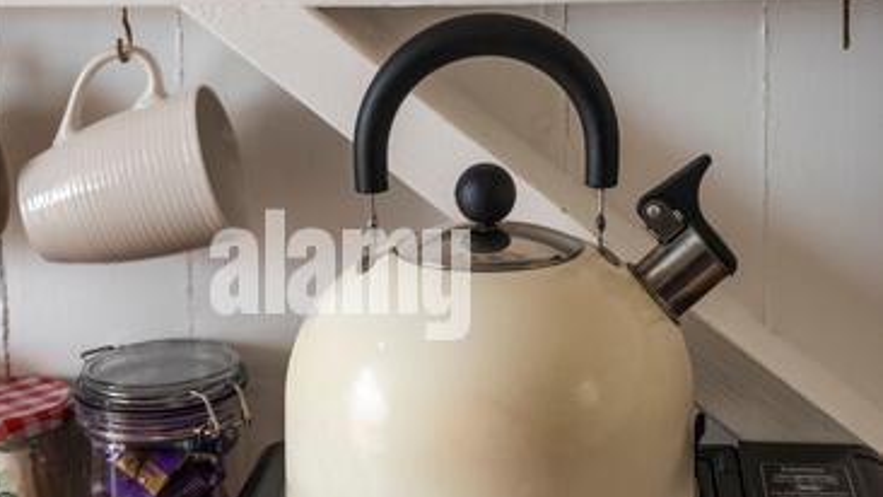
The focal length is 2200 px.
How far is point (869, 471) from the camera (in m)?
1.147
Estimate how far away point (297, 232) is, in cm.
126.4
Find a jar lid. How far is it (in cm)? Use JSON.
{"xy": [160, 372], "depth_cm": 123.4}
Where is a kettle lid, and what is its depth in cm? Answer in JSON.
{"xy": [488, 232], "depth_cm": 104.6}
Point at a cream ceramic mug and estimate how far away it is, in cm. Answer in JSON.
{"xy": [133, 174], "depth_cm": 116.3}
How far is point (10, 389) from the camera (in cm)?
126.7
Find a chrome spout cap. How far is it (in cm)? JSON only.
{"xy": [681, 242], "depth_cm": 104.7}
